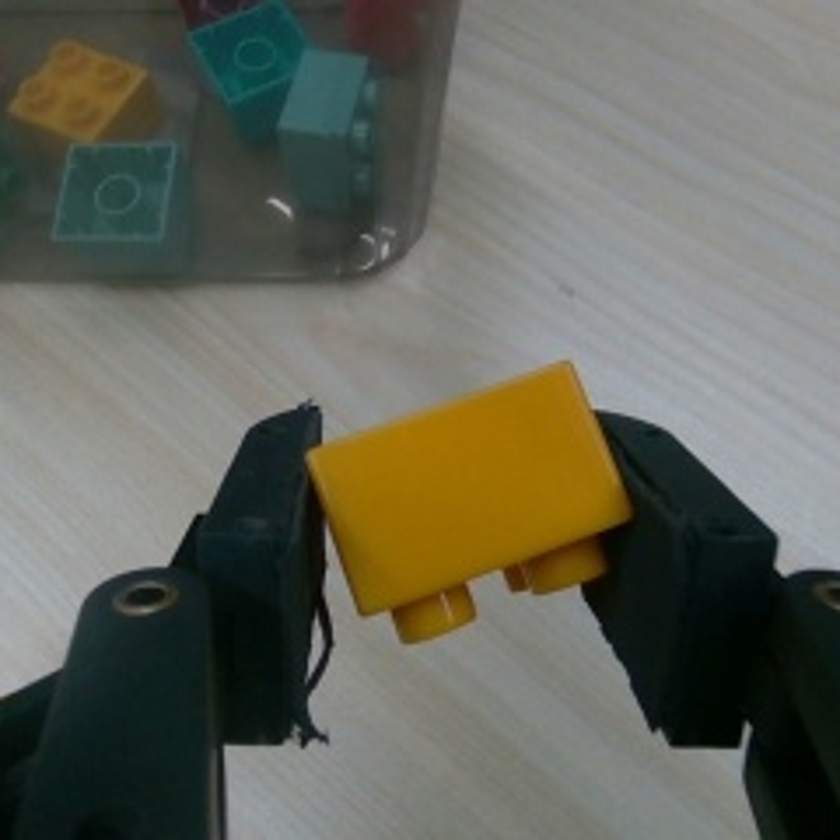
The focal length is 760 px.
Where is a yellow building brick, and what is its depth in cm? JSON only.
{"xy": [470, 484], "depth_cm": 8.4}
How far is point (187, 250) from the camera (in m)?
0.21
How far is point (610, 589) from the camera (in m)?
0.09
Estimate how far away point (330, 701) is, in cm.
18.6
